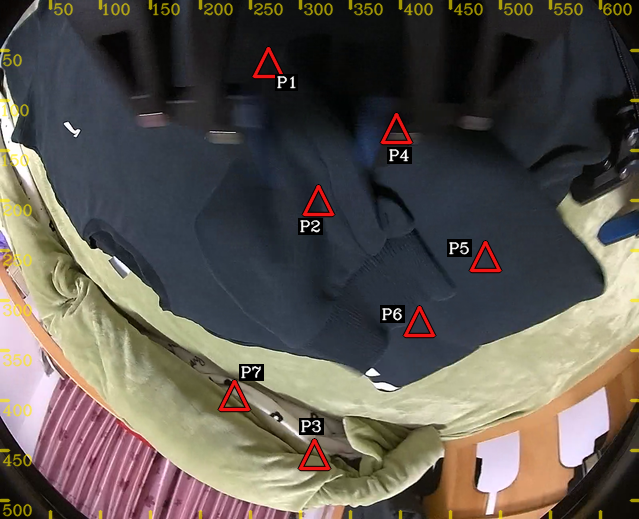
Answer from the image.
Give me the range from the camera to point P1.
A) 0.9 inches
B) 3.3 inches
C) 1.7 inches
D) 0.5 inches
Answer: B
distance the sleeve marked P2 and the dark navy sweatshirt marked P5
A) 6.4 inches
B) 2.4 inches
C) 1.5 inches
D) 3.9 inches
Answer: D
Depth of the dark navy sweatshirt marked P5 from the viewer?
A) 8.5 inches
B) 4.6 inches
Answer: B
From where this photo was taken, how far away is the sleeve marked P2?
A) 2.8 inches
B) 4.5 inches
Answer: B
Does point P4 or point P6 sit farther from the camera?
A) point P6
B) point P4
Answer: A
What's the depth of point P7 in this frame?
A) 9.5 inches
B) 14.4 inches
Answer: B
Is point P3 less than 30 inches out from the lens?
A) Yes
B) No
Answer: A
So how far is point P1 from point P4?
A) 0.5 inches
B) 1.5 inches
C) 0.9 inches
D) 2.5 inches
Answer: D
